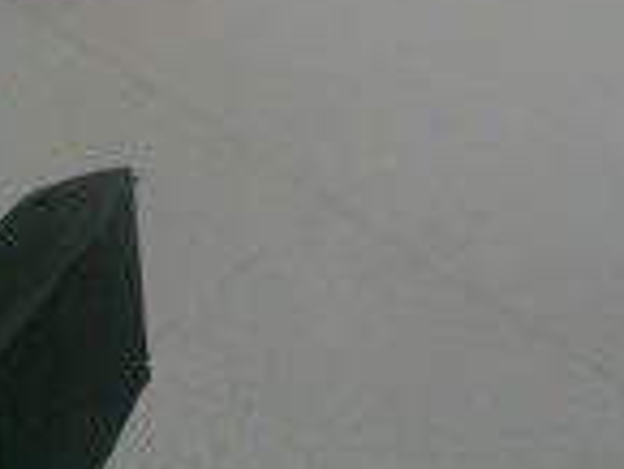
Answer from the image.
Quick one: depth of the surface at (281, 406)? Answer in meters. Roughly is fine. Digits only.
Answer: 0.18
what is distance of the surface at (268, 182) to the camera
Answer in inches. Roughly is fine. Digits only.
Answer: 8
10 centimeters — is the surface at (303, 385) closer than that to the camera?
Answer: no
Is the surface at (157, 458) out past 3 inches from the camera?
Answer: yes
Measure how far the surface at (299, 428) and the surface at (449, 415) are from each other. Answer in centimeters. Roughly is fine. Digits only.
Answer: 3
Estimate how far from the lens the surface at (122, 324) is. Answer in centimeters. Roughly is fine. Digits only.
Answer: 9
